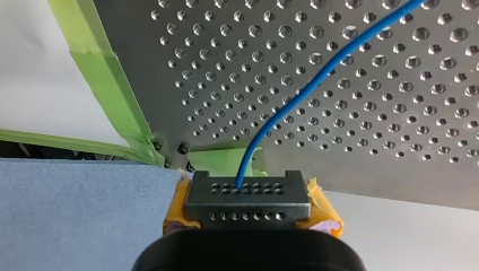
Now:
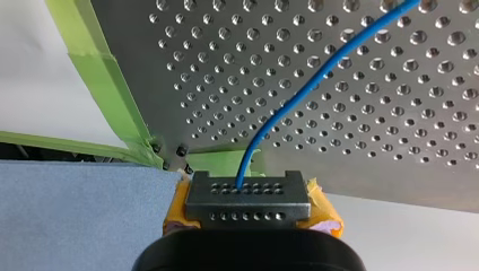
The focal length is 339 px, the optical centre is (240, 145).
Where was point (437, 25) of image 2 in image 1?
[440, 22]
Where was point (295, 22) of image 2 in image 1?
[297, 18]
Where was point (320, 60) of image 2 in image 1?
[322, 57]
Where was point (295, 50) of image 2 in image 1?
[297, 47]
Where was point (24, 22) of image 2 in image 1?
[25, 19]
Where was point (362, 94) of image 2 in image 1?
[364, 91]
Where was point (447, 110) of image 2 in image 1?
[450, 106]
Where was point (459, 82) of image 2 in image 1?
[461, 79]
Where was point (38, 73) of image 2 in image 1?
[40, 71]
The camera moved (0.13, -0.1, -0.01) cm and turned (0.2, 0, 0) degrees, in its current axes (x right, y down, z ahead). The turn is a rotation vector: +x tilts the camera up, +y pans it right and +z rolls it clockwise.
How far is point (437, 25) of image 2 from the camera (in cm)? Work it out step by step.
Same point in image 1: (440, 22)
Lens distortion: small
With the camera's turn undone = (440, 22) rotated by (-0.2, 0, 0) degrees = (440, 23)
Shift in x = 440 - 437 = 3 px, too small to triangulate
Depth: about 19.7 cm
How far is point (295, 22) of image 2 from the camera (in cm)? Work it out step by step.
Same point in image 1: (297, 18)
Lens distortion: small
With the camera's turn undone = (297, 18) rotated by (-0.2, 0, 0) degrees = (297, 19)
Shift in y = 19 - 22 = -3 px, too small to triangulate
Depth: about 21.7 cm
